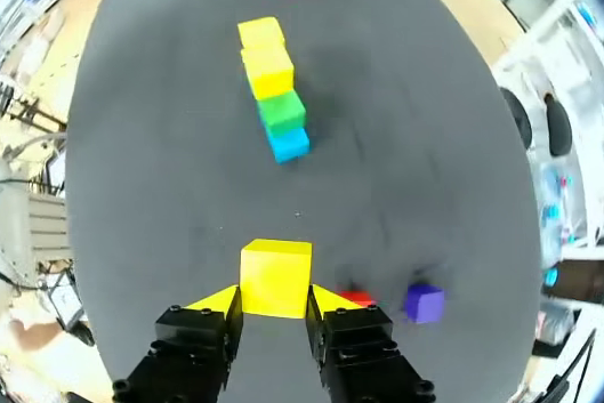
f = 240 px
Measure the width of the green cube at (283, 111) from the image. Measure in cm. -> 3.2 centimetres or so.
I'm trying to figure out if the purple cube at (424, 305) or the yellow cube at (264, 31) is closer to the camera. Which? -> That's the yellow cube.
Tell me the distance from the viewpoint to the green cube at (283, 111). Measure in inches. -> It's roughly 6.9 inches from the lens.
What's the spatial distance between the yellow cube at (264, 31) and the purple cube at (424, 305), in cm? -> Around 27.5 centimetres, point to point.
